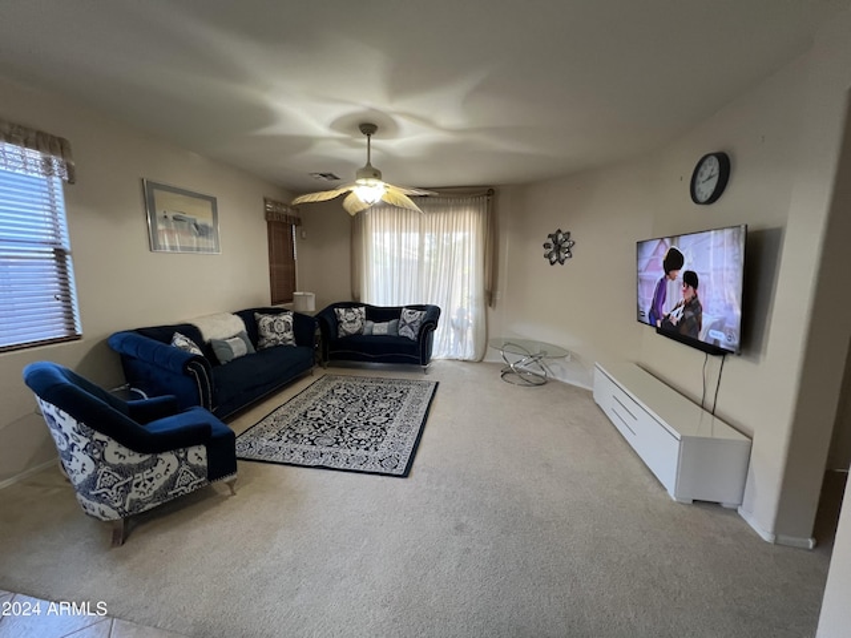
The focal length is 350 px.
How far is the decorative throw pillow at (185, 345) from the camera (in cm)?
300.0
